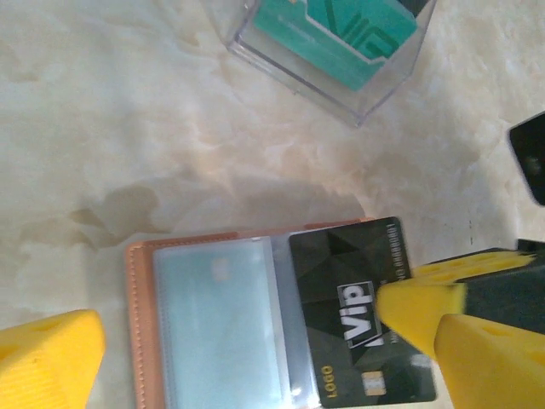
Query: What's the horizontal offset of the black card at (341, 281) from the tool tip in this view?
Options: left by 33mm | right by 33mm
Result: right by 33mm
Query: What's the remaining forward stroke to the black card at (341, 281)?
Options: 36mm | 57mm
Result: 57mm
